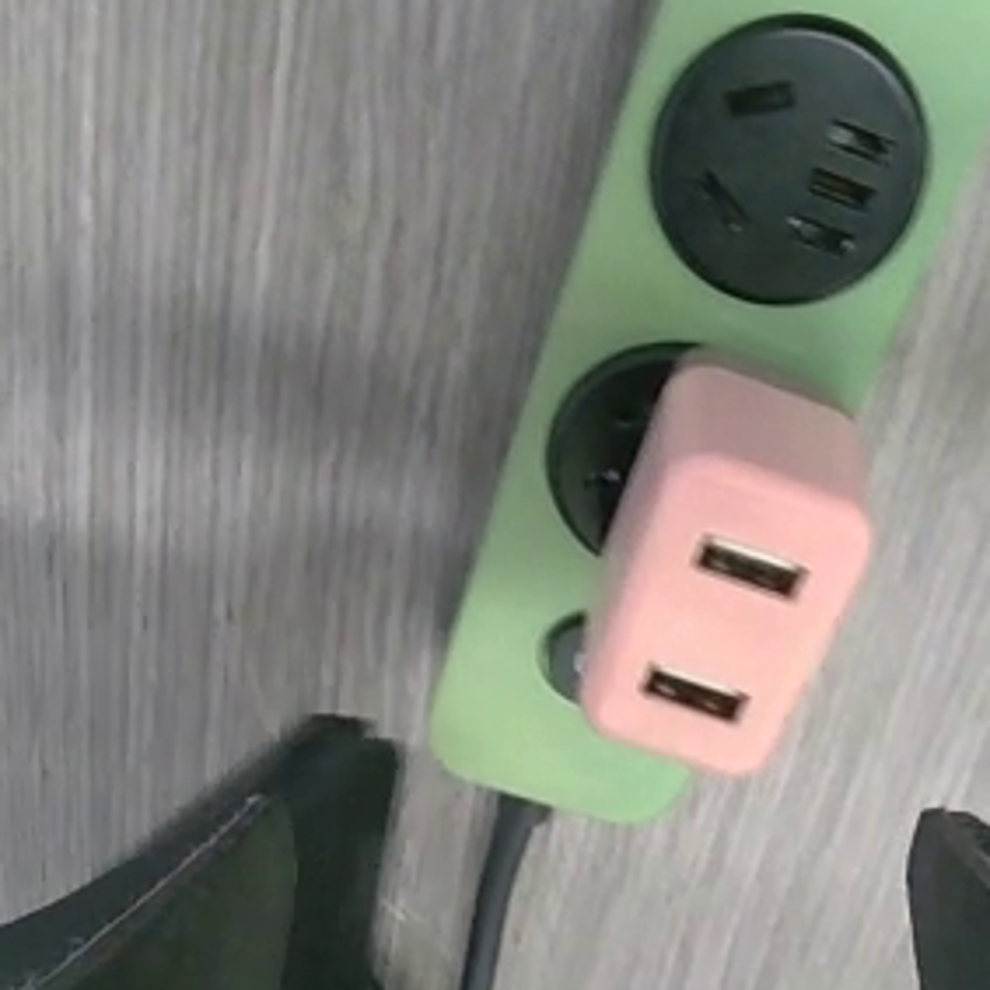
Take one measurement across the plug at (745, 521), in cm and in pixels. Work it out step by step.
Physical span ~ 4.8 cm
Opposite edges: (656, 752), (796, 393)
Span in pixels = sqrt((796 - 656)**2 + (752 - 393)**2) = 385 px
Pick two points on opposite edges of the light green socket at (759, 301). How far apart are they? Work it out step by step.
Physical span ~ 4.5 cm
Opposite edges: (586, 222), (882, 357)
Span in pixels = sqrt((882 - 586)**2 + (357 - 222)**2) = 325 px
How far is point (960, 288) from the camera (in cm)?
21.6
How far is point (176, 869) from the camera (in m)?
0.120
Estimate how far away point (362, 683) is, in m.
0.258
